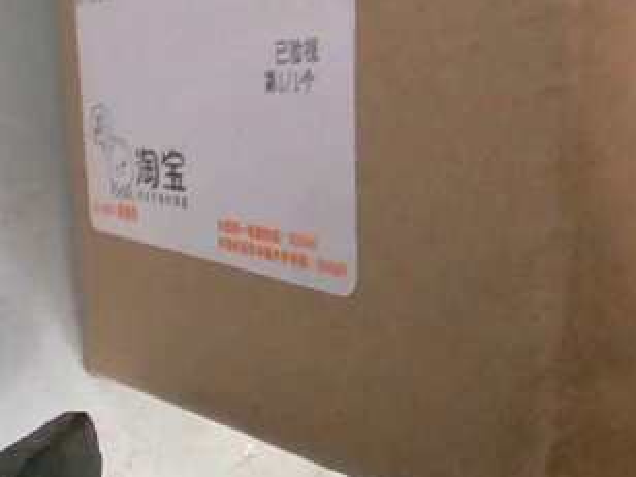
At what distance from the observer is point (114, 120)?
147 millimetres

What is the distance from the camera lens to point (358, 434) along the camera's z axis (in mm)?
104

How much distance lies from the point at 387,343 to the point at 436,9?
3.5cm

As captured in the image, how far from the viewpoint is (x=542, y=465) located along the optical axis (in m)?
0.083

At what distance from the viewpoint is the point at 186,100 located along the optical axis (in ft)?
0.417

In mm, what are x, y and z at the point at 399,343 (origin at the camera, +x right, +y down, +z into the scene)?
(9, 12, 97)

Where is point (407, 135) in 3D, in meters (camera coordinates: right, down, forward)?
(0.009, -0.010, 0.093)

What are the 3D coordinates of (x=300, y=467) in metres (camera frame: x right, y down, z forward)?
(-0.004, 0.053, 0.201)

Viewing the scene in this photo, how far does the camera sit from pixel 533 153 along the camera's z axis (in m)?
0.081

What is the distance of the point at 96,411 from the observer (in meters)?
0.171

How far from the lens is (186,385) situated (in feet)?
0.450

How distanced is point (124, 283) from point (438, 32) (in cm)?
8.1

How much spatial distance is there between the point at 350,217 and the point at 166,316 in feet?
0.163

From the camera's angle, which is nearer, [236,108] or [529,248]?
[529,248]

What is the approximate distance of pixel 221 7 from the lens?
11.8 centimetres

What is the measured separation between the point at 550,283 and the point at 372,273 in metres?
0.024

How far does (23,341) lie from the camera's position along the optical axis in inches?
6.47

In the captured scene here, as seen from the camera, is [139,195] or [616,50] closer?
[616,50]

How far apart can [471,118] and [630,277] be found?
0.070 ft

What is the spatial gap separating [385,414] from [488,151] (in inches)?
1.28

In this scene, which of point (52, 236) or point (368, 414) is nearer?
point (368, 414)

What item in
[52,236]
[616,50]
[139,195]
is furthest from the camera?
[52,236]

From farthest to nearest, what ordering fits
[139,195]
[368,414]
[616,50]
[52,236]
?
[52,236], [139,195], [368,414], [616,50]
